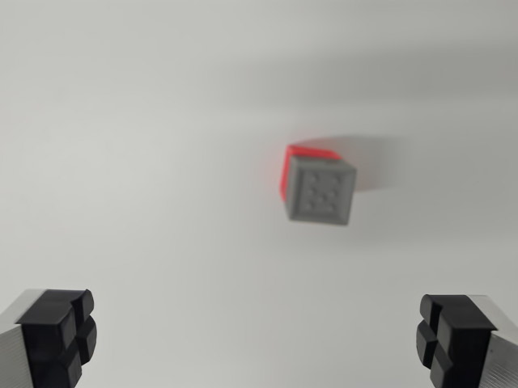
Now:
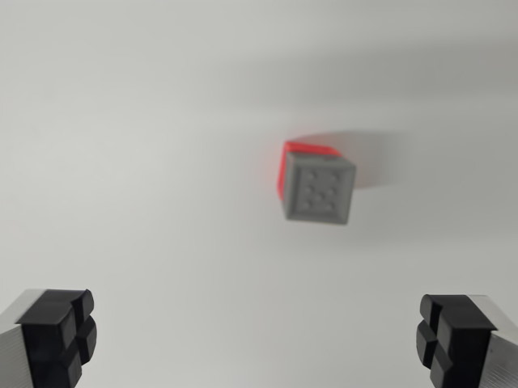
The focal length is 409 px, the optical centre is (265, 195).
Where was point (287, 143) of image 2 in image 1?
[290, 147]
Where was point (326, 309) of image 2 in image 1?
[327, 308]
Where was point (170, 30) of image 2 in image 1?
[177, 37]
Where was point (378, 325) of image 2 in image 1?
[378, 324]
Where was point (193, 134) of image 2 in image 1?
[198, 138]
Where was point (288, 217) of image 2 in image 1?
[291, 218]
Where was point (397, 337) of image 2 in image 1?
[397, 336]
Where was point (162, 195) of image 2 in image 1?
[168, 196]
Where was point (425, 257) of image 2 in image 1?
[424, 258]
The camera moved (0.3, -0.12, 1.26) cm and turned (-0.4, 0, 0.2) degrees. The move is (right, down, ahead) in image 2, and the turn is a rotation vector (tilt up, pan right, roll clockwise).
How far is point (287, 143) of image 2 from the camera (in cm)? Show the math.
In image 1: (290, 147)
Lens distortion: small
Corrected for the turn = (290, 147) rotated by (0.4, 0, -0.2) degrees = (290, 144)
Parallax in x = 290 - 287 = 3 px, too small to triangulate
Depth ≈ 43.8 cm
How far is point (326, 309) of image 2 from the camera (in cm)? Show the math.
In image 1: (327, 308)
Lens distortion: small
Corrected for the turn = (327, 308) rotated by (0.4, 0, -0.2) degrees = (327, 305)
Parallax in y = 305 - 309 = -4 px, too small to triangulate
Depth ≈ 49.5 cm
